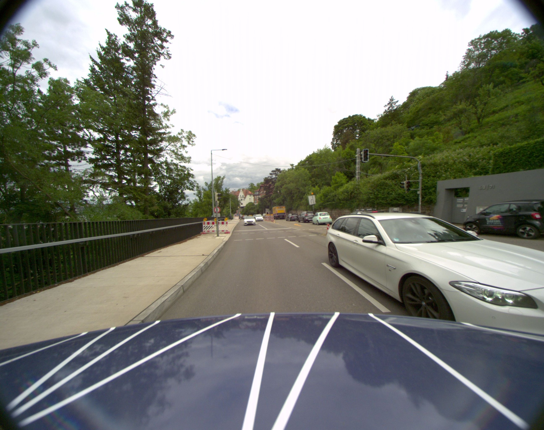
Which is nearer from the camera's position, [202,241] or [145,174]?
[202,241]

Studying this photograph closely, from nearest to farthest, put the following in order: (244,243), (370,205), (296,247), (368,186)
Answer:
1. (296,247)
2. (244,243)
3. (370,205)
4. (368,186)

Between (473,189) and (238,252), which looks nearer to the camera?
(238,252)

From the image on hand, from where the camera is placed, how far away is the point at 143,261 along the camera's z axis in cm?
671

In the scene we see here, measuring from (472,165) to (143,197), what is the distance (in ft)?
78.9

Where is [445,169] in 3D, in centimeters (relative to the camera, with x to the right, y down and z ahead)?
(1342, -373, 1485)

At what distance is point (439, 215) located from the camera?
14.3 metres

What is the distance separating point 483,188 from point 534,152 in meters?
2.45

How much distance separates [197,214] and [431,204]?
3375 centimetres

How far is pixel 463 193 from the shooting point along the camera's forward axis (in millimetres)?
14181

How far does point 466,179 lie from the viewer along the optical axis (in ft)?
41.5

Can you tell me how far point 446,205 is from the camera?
45.9 ft

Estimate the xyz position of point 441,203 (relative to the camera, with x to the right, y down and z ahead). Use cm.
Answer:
(1255, -101, 1420)

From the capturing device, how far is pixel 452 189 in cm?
1358

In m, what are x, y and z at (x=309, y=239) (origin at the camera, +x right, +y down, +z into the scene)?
(2.28, 1.37, 11.83)

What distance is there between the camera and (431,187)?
14.9 meters

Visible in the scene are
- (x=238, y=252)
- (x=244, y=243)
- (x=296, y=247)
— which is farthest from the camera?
(x=244, y=243)

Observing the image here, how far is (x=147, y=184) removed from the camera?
529 inches

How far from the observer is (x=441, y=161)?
15.6 m

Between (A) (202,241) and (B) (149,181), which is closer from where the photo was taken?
(A) (202,241)

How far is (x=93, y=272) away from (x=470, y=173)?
21984mm

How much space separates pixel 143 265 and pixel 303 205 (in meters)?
39.1

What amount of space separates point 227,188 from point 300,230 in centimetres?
2313
